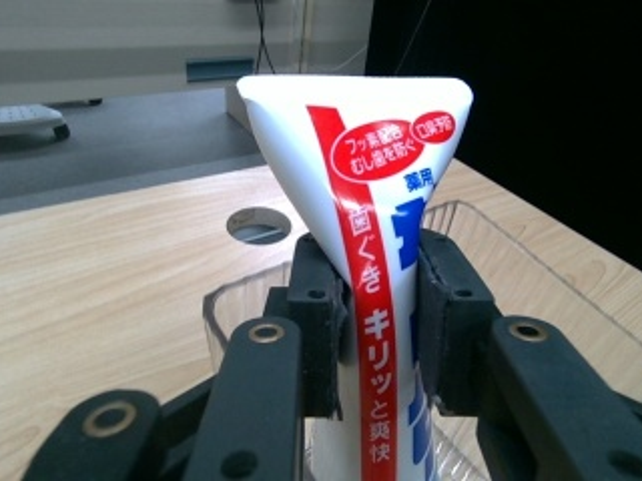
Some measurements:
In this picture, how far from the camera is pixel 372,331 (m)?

about 0.088 meters

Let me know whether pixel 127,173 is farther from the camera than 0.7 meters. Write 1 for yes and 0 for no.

1

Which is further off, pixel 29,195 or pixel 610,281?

pixel 29,195

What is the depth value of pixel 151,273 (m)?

about 0.283 meters

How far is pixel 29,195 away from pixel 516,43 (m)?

about 1.425 meters

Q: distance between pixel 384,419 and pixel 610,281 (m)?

about 0.318 meters

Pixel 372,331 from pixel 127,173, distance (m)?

about 1.553 meters

